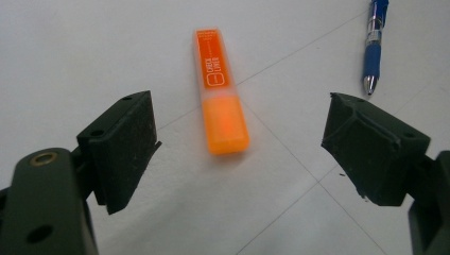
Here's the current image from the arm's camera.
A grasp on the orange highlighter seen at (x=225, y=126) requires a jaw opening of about 23 millimetres.
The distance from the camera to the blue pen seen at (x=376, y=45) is 198 millimetres.
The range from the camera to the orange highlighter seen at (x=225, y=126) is 144 millimetres.
